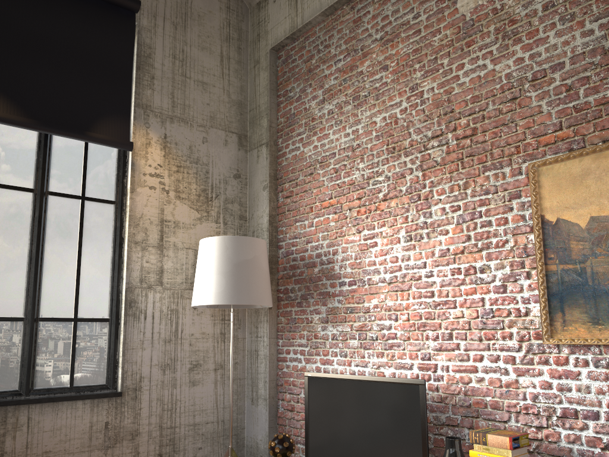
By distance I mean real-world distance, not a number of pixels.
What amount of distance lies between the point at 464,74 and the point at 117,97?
298cm

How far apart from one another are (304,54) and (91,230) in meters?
2.61

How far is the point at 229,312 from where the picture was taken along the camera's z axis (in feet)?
17.0

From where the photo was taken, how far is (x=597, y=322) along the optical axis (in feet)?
9.20

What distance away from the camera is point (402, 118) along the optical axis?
13.4 ft

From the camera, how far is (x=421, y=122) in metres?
3.91

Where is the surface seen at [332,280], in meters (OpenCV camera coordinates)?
(0.24, 0.30, 4.53)

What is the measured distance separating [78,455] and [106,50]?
135 inches

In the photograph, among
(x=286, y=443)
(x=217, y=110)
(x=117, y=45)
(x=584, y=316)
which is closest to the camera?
(x=584, y=316)

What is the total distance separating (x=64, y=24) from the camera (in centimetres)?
449

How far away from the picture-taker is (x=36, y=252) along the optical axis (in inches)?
166

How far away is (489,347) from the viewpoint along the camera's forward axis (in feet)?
10.9

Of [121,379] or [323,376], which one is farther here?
[121,379]

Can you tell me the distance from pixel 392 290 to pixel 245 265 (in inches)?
47.5

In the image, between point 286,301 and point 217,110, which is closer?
point 286,301

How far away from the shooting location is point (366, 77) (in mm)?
4441

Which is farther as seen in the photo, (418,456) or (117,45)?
(117,45)

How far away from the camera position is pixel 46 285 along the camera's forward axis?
4259mm

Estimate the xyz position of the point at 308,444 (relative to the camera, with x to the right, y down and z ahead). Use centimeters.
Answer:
(3, 151, 400)

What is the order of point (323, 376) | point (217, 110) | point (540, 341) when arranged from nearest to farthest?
point (540, 341) → point (323, 376) → point (217, 110)

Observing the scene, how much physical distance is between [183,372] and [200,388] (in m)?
0.23

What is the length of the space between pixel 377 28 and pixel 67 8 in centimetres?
266

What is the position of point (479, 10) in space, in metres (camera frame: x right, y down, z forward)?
(1.20, -1.61, 3.62)
